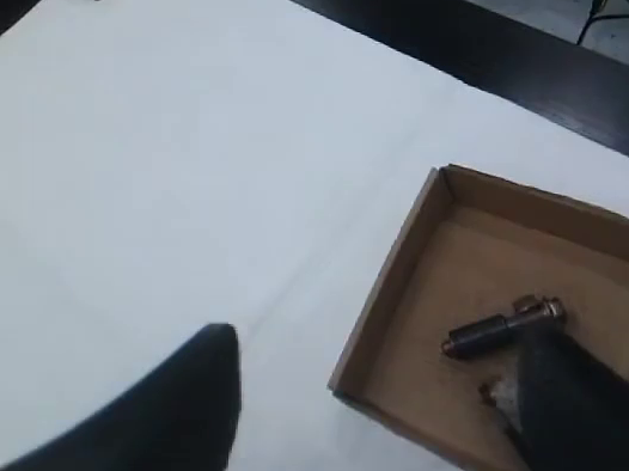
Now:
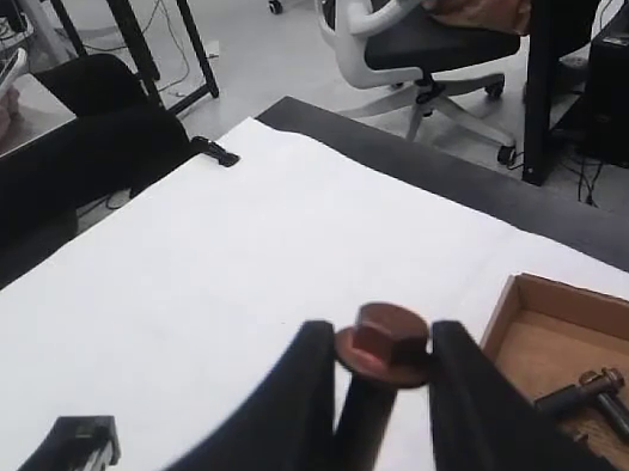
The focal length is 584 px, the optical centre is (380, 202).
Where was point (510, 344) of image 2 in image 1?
[433, 254]
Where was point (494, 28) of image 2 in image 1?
out of view
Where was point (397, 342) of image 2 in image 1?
moved
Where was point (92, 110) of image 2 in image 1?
out of view
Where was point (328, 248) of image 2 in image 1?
[218, 119]
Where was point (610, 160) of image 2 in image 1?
out of view
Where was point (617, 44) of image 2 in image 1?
out of view
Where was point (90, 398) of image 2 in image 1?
out of view
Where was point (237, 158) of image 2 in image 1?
out of view
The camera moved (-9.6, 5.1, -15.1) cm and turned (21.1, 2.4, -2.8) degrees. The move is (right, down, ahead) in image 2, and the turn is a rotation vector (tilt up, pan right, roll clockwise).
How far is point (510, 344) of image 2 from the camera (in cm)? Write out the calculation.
Match in image 1: (433, 254)
Lens distortion: small
With the camera's turn undone = (433, 254) rotated by (-21.1, -2.4, 2.8) degrees = (404, 491)
Shift in y = 491 - 344 = 147 px
Pixels from centre = 491 - 202 = 289 px
Depth = (focal length * move down - pixels from centre * move ahead) / shift = (584 * 5.1 - 289 * (-15.1)) / 147 = (2978.4 - (-4363.9)) / 147 = 7342.3 / 147 = 49.9 cm
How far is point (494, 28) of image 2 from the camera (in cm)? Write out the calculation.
Match in image 1: out of view, so can't triangulate
Depth by eye: about 150.5 cm
